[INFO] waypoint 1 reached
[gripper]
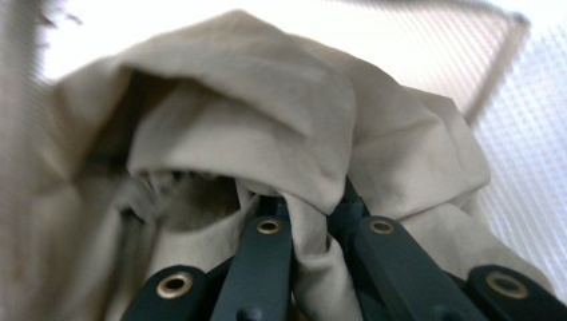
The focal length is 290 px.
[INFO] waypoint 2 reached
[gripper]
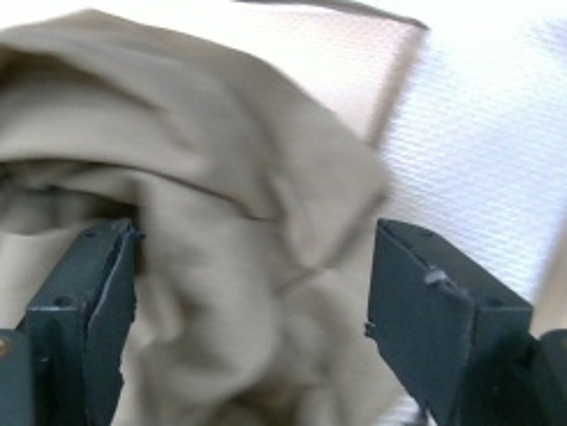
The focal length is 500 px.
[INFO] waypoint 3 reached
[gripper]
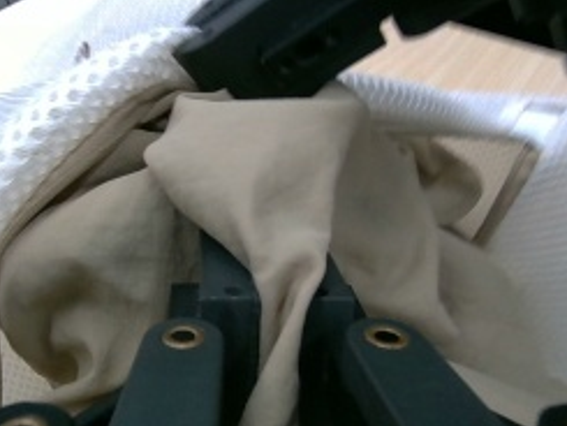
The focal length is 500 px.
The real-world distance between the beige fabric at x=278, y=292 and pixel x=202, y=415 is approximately 1.1 in.
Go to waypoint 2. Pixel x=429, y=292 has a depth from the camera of 3.3 in.
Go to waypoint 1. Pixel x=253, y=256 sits 2.8 in from the camera.
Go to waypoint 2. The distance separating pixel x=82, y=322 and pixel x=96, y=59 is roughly 2.4 in.
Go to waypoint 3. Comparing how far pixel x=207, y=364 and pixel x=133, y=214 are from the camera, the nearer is pixel x=207, y=364.
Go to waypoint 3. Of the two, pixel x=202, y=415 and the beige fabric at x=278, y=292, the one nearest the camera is pixel x=202, y=415.
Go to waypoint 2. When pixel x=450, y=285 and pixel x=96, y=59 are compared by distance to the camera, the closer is pixel x=450, y=285.
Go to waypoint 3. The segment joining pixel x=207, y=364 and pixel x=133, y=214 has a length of 1.4 in.
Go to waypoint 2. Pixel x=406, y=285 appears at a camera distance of 3.5 in.
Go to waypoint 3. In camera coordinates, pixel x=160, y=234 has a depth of 3.6 in.
